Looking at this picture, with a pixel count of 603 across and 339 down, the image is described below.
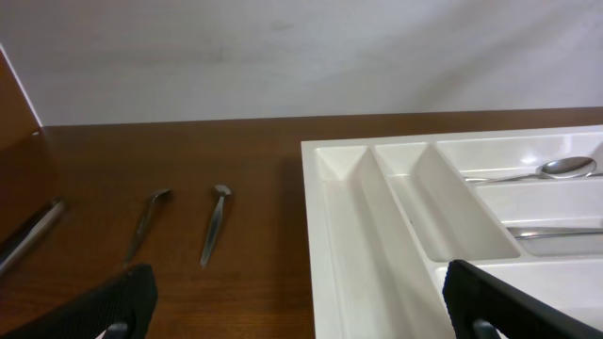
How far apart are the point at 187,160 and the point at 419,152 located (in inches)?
13.94

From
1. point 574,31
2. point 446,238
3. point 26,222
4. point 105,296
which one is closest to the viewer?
point 105,296

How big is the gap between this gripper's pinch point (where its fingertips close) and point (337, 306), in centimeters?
13.4

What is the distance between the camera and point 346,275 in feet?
1.00

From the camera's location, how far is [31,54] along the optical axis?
1.850 ft

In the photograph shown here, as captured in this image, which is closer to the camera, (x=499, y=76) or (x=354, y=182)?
(x=354, y=182)

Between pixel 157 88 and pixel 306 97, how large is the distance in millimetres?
291

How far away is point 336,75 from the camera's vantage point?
581mm

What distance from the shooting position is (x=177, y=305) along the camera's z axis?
27.5 cm

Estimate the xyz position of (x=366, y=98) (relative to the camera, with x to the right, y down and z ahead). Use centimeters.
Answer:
(12.4, -14.2, 60.3)

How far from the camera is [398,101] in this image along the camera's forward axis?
1.985 feet

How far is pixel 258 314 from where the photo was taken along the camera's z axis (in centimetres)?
26.4

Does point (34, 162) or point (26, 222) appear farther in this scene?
point (34, 162)

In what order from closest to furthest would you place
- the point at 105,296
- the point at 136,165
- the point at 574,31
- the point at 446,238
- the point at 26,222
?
the point at 105,296 < the point at 446,238 < the point at 26,222 < the point at 136,165 < the point at 574,31

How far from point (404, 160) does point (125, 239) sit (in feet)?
1.18

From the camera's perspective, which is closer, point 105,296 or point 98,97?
point 105,296

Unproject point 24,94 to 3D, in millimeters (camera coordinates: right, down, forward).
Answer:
(-549, -149, 597)

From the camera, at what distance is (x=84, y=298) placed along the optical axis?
0.07m

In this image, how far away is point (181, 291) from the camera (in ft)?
0.94

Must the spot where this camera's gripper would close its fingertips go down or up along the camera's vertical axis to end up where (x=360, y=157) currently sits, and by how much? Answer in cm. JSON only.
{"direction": "up", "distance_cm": 5.1}

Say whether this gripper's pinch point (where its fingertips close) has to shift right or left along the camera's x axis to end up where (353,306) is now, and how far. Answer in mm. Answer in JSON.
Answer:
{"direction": "right", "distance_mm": 47}

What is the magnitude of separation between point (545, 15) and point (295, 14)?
43.8 cm

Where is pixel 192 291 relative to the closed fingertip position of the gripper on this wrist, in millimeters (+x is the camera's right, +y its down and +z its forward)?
(-103, 80, 191)

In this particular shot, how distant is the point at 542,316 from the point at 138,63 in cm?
66.3

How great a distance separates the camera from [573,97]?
601 mm

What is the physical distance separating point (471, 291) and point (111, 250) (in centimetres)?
36.2

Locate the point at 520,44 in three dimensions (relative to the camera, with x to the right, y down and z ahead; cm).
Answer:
(39.8, -23.0, 55.4)
